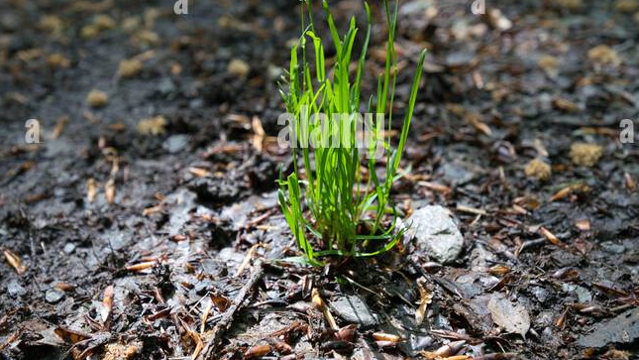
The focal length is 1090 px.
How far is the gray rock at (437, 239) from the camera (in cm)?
38.6
